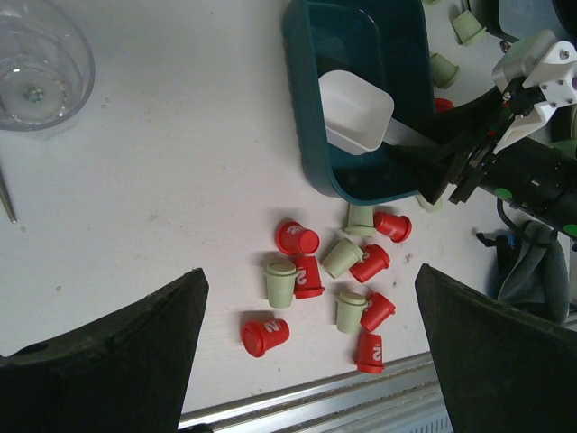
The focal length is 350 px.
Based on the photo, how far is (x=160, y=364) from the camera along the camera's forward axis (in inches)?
3.98

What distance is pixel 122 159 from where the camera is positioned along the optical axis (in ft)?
1.026

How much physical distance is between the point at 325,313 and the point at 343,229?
0.103 meters

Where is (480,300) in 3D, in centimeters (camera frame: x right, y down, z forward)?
(5.3, 2.3, 9.8)

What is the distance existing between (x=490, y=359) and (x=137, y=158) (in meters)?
0.310

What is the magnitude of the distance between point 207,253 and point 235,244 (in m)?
0.030

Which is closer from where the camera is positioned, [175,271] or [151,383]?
[151,383]

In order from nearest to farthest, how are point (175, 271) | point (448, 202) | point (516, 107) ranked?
point (516, 107) < point (175, 271) < point (448, 202)

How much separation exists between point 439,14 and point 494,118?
0.314m

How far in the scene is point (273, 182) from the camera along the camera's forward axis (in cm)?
38.5

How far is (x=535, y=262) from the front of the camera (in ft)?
1.878

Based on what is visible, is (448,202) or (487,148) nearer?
(487,148)

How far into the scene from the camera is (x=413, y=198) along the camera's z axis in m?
0.487

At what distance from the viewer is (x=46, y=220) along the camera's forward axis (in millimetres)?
287

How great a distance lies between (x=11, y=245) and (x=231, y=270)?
0.610ft

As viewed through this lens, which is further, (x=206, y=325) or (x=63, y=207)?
(x=206, y=325)

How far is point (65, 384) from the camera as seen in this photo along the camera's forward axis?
2.43 inches

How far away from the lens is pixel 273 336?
358 millimetres

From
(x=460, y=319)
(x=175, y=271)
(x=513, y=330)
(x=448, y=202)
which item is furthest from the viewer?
(x=448, y=202)

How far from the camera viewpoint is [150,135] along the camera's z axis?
0.323 metres

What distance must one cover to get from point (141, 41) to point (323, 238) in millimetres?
273

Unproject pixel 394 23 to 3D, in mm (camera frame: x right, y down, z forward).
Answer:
(125, -230, 415)

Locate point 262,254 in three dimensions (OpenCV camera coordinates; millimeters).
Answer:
(-28, 40, 382)
